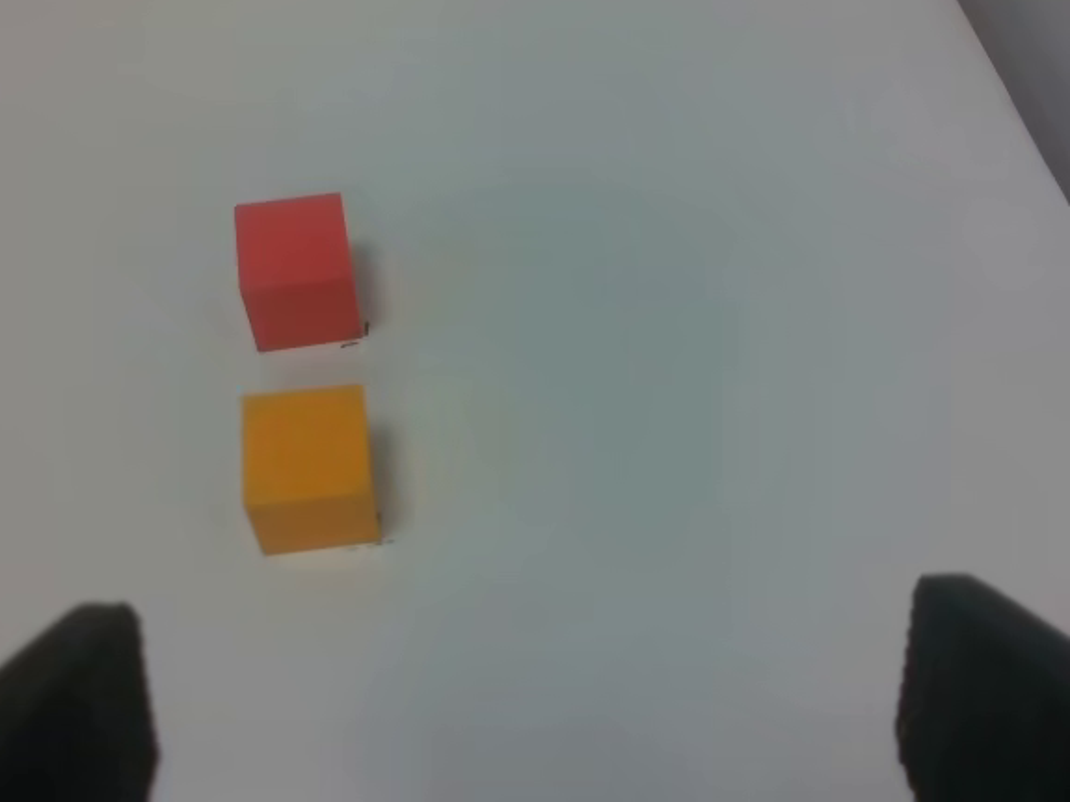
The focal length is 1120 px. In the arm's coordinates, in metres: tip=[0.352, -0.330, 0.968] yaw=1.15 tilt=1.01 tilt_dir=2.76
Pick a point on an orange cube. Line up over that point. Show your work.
Orange cube: pixel (309, 464)
Going straight down, the gripper lands: below the picture
Error right in the picture ~ -0.067 m
Error up in the picture ~ 0.135 m
Picture right, in the arm's axes = (cos(yaw), sin(yaw)) = (cos(1.15), sin(1.15)) = (0.408, 0.913)
Picture up, in the arm's axes = (-sin(yaw), cos(yaw)) = (-0.913, 0.408)
Move = error right * picture right + error up * picture up = -0.067 * (0.408, 0.913) + 0.135 * (-0.913, 0.408) = (-0.151, -0.006) m
New position = tip + move = (0.352, -0.330) + (-0.151, -0.006) = (0.201, -0.336) m
Distance to move = sqrt((-0.151)**2 + (-0.006)**2) = 0.151 m
Lined up before moving (within 0.02 m)? 0.151 >= 0.02, so no
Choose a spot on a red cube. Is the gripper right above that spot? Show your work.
Red cube: pixel (293, 268)
Going straight down, the gripper lands: below the picture
Error right in the picture ~ -0.078 m
Error up in the picture ~ 0.214 m
Picture right, in the arm's axes = (cos(yaw), sin(yaw)) = (cos(1.15), sin(1.15)) = (0.408, 0.913)
Picture up, in the arm's axes = (-sin(yaw), cos(yaw)) = (-0.913, 0.408)
Move = error right * picture right + error up * picture up = -0.078 * (0.408, 0.913) + 0.214 * (-0.913, 0.408) = (-0.227, 0.016) m
New position = tip + move = (0.352, -0.330) + (-0.227, 0.016) = (0.125, -0.314) m
Distance to move = sqrt((-0.227)**2 + 0.016**2) = 0.228 m
Lined up (within 0.02 m)? 0.228 >= 0.02, so no
